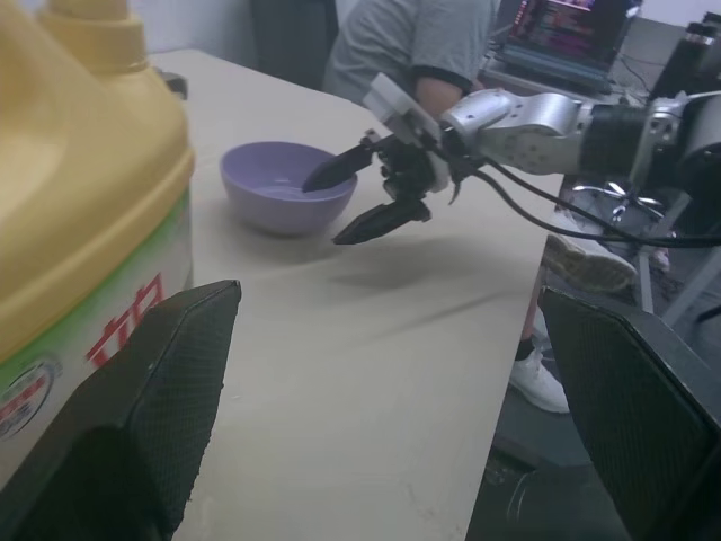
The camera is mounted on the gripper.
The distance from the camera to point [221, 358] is 8.9 centimetres.
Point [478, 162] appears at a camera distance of 39.1 centimetres.
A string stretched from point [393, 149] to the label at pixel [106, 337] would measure 30.3 centimetres.
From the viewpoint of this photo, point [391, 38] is 95.8 centimetres away.
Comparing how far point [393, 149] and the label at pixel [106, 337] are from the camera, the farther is point [393, 149].
